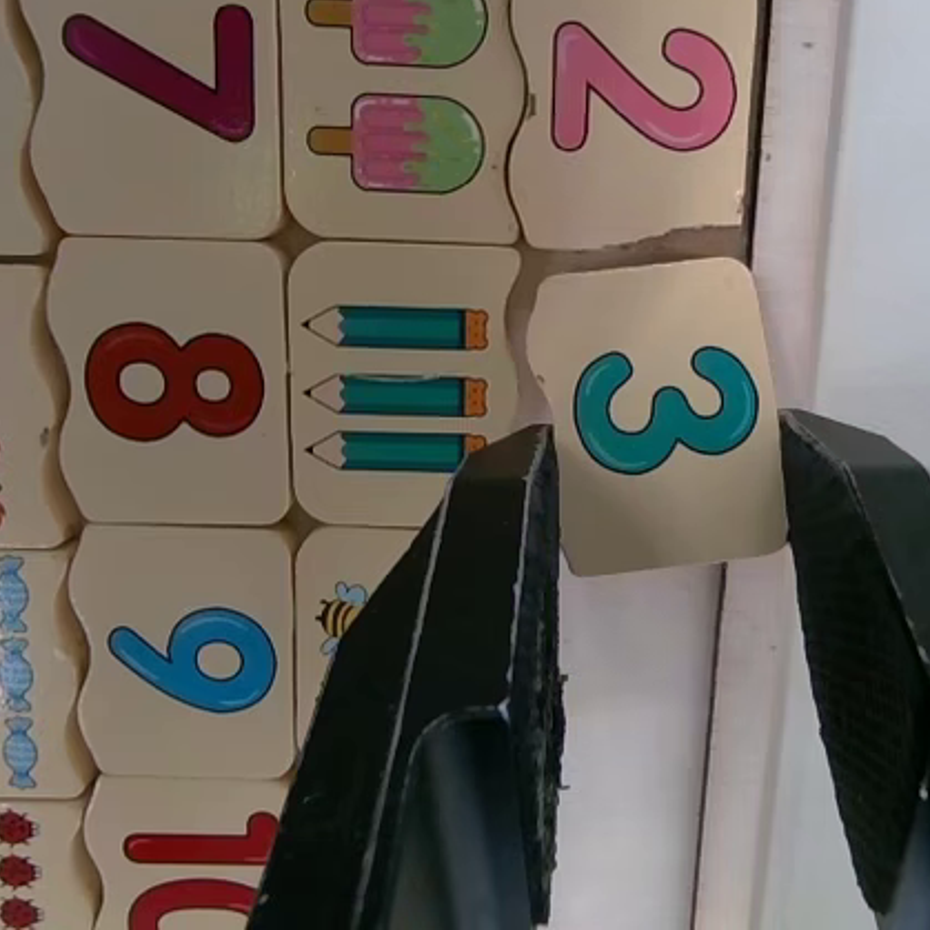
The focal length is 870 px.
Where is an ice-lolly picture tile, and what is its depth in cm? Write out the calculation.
Position in the image: (154, 143)
Opposite edges: (45, 76), (276, 68)
Apparent size = sqrt((276 - 45)^2 + (76 - 68)^2) = 231 px
Real size ≈ 2.6 cm
Distance = focal length * real size / apparent size = 870 * 2.6 / 231 = 9.8 cm
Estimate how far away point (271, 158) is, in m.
0.099
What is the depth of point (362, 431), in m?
0.106
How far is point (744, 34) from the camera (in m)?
0.099
